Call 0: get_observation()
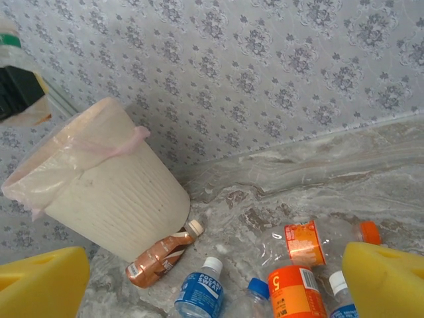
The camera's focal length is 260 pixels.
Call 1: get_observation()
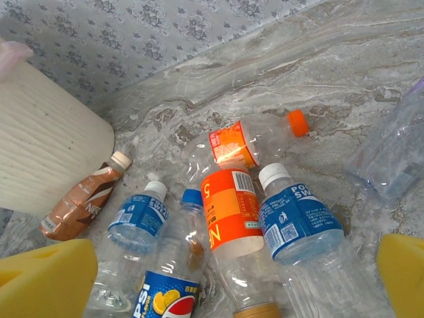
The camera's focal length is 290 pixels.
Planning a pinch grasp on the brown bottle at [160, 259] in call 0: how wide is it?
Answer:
2.2 in
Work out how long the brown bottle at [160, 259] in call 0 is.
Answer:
6.5 in
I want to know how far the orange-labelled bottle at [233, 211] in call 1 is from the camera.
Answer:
10.8 in
